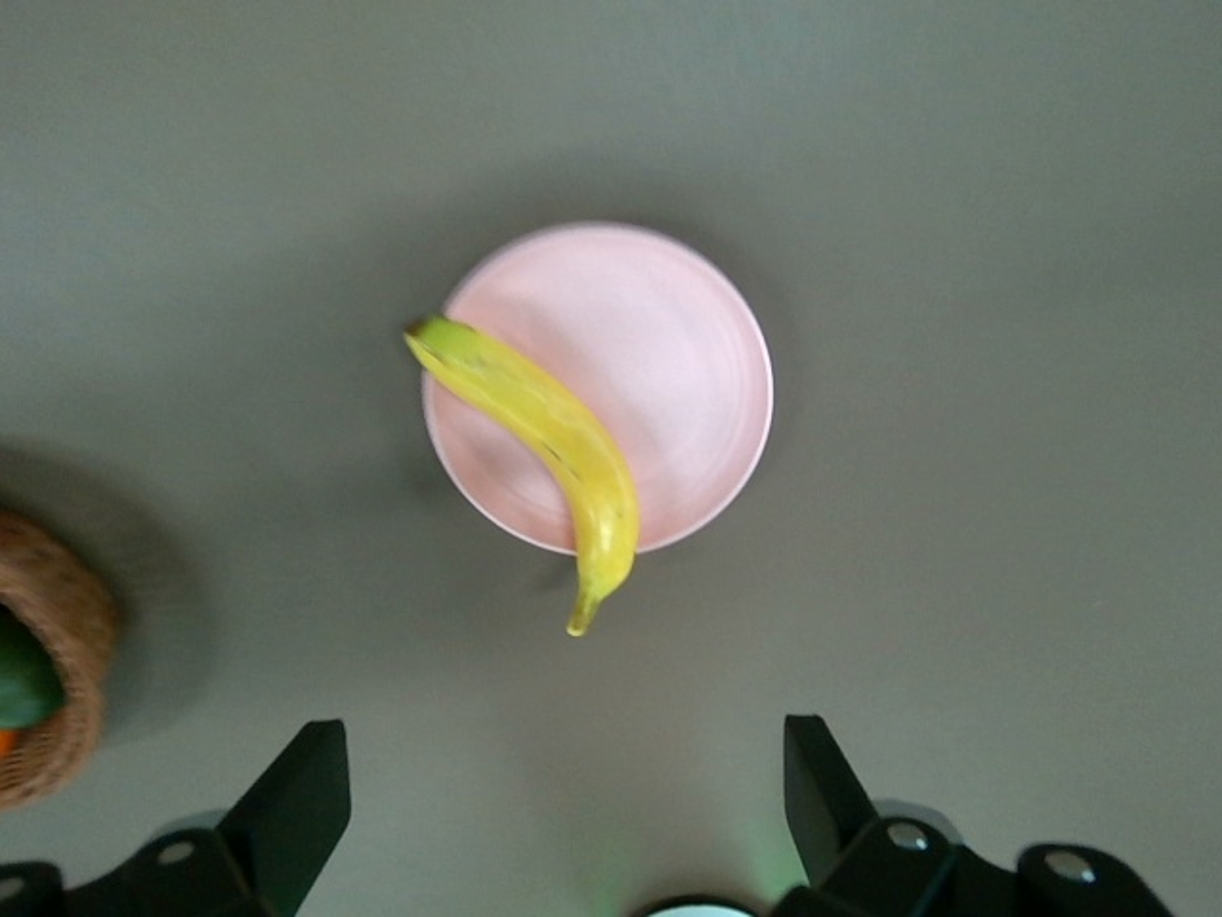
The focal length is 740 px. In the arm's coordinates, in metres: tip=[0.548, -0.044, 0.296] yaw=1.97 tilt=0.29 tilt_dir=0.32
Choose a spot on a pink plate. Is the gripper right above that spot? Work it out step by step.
Pink plate: pixel (608, 304)
Where the gripper would land: (602, 368)
Offset right in the image ≈ 0.004 m
Offset up in the image ≈ 0.037 m
Image right, in the arm's axes = (cos(yaw), sin(yaw)) = (cos(1.97), sin(1.97)) = (-0.389, 0.921)
Image up, in the arm's axes = (-sin(yaw), cos(yaw)) = (-0.921, -0.389)
Move = offset right × image right + offset up × image up = 0.004 × (-0.389, 0.921) + 0.037 × (-0.921, -0.389) = (-0.036, -0.011) m
Target = tip + move = (0.548, -0.044) + (-0.036, -0.011) = (0.512, -0.055) m
Length of the move = √((-0.036)² + (-0.011)²) = 0.038 m
Lined up (within 0.02 m)? 0.038 ≥ 0.02, so no
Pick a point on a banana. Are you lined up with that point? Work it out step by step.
Banana: pixel (503, 383)
Where the gripper would land: (602, 368)
Offset right in the image ≈ -0.051 m
Offset up in the image ≈ 0.005 m (measured in the arm's xy plane; from this camera angle, the point appears below the landing spot)
Image right, in the arm's axes = (cos(yaw), sin(yaw)) = (cos(1.97), sin(1.97)) = (-0.389, 0.921)
Image up, in the arm's axes = (-sin(yaw), cos(yaw)) = (-0.921, -0.389)
Move = offset right × image right + offset up × image up = -0.051 × (-0.389, 0.921) + 0.005 × (-0.921, -0.389) = (0.015, -0.049) m
Target = tip + move = (0.548, -0.044) + (0.015, -0.049) = (0.563, -0.093) m
Length of the move = √(0.015² + (-0.049)²) = 0.051 m
Lined up (within 0.02 m)? 0.051 ≥ 0.02, so no
